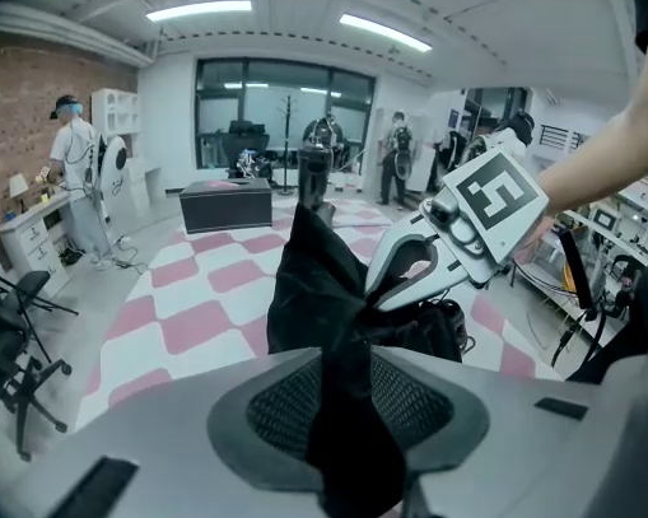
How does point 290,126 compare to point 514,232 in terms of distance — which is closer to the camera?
point 514,232

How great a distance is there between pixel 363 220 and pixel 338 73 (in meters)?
4.202

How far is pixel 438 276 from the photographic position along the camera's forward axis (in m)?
0.167

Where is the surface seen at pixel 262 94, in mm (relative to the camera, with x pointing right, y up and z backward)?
(-1225, 3018, -2879)

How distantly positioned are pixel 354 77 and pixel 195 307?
4.618 metres

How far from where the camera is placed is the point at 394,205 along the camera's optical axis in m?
3.492

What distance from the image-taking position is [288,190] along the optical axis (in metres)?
3.655

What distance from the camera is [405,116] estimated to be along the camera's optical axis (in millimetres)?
3011

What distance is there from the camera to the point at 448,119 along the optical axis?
3089mm

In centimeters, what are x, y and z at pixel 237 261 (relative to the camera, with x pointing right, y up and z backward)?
(-15.8, -0.5, -34.2)

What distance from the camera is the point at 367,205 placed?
69.6cm

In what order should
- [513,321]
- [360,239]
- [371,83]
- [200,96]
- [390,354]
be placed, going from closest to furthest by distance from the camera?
[390,354] → [360,239] → [513,321] → [200,96] → [371,83]

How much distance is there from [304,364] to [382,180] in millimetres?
3842

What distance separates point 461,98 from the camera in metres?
2.836

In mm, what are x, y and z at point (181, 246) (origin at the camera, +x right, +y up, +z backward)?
(-301, 24, -366)

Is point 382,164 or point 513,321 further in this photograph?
point 382,164

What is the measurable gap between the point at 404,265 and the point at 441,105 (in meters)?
4.907

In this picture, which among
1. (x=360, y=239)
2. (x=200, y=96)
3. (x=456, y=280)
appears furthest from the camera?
(x=200, y=96)

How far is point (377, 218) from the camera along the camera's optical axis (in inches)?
23.12

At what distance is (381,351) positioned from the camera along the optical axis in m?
0.101

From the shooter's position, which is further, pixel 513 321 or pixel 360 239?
pixel 513 321

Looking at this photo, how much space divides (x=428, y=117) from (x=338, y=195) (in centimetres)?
260.5

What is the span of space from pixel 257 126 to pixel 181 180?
2087mm
